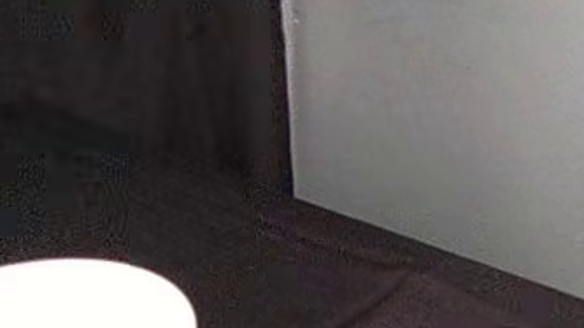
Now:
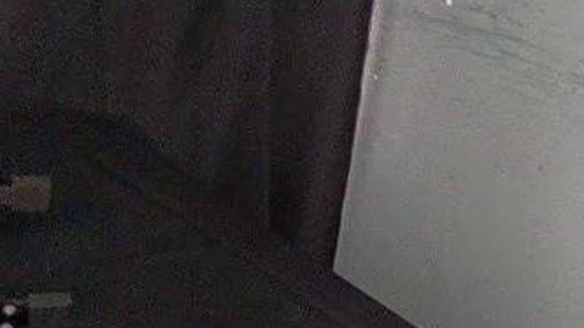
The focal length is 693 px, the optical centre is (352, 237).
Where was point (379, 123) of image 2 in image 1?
[309, 65]
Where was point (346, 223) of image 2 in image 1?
[298, 175]
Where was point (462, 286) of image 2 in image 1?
[419, 209]
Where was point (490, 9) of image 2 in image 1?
out of view
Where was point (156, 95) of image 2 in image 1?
[81, 74]
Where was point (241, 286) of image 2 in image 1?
[172, 211]
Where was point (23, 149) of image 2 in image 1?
out of view
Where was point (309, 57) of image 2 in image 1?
[225, 8]
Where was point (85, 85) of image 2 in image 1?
[6, 75]
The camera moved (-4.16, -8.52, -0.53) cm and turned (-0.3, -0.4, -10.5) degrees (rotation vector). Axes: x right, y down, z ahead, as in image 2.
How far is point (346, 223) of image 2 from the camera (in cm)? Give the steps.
Same point in image 1: (298, 175)
Lens distortion: small
Corrected for the turn = (298, 175) rotated by (0.3, 0.4, 10.5) degrees = (315, 163)
Shift in y = 163 − 223 = -60 px
Pixels from centre = 163 − 237 = -74 px
Depth = (focal length × move down − pixels from centre × move ahead) ÷ shift = (693 × (-8.52) − (-74) × (-0.53)) ÷ (-60) = (-5904.36 − 39.22) ÷ (-60) = -5943.58 ÷ (-60) = 99.1 cm
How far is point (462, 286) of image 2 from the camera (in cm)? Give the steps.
Same point in image 1: (419, 209)
Lens distortion: small
Corrected for the turn = (419, 209) rotated by (0.3, 0.4, 10.5) degrees = (428, 218)
Shift in y = 218 − 286 = -68 px
Pixels from centre = 218 − 237 = -19 px
Depth = (focal length × move down − pixels from centre × move ahead) ÷ shift = (693 × (-8.52) − (-19) × (-0.53)) ÷ (-68) = (-5904.36 − 10.07) ÷ (-68) = -5914.43 ÷ (-68) = 87.0 cm
